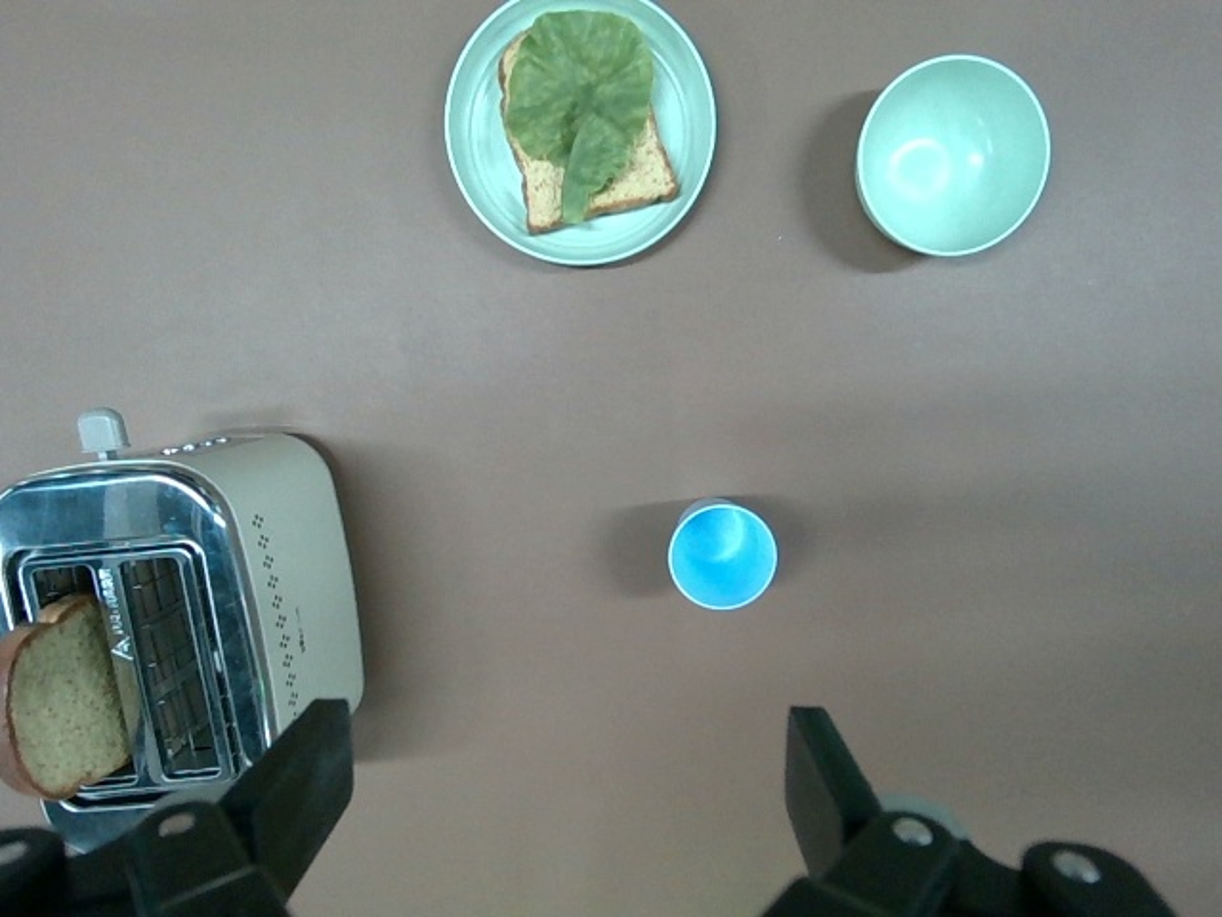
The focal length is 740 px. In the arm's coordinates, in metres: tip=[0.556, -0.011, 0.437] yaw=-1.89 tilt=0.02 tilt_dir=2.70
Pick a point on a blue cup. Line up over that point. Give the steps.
Blue cup: pixel (722, 549)
Going straight down, the gripper lands at: (606, 483)
Error right in the picture ≈ 0.093 m
Error up in the picture ≈ -0.053 m
Picture right, in the arm's axes = (cos(yaw), sin(yaw)) = (cos(-1.89), sin(-1.89)) = (-0.314, -0.949)
Picture up, in the arm's axes = (-sin(yaw), cos(yaw)) = (0.949, -0.314)
Move = error right × picture right + error up × picture up = 0.093 × (-0.314, -0.949) + (-0.053) × (0.949, -0.314) = (-0.079, -0.072) m
New position = tip + move = (0.556, -0.011) + (-0.079, -0.072) = (0.477, -0.083) m
Distance to move = √((-0.079)² + (-0.072)²) = 0.107 m
Lined up already (within 0.02 m)? 0.107 ≥ 0.02, so no
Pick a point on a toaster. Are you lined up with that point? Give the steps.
Toaster: pixel (205, 545)
Going straight down, the gripper lands at: (606, 483)
Error right in the picture ≈ -0.233 m
Error up in the picture ≈ -0.009 m
Picture right, in the arm's axes = (cos(yaw), sin(yaw)) = (cos(-1.89), sin(-1.89)) = (-0.314, -0.949)
Picture up, in the arm's axes = (-sin(yaw), cos(yaw)) = (0.949, -0.314)
Move = error right × picture right + error up × picture up = -0.233 × (-0.314, -0.949) + (-0.009) × (0.949, -0.314) = (0.065, 0.224) m
New position = tip + move = (0.556, -0.011) + (0.065, 0.224) = (0.621, 0.213) m
Distance to move = √(0.065² + 0.224²) = 0.233 m
Lined up (within 0.02 m)? 0.233 ≥ 0.02, so no
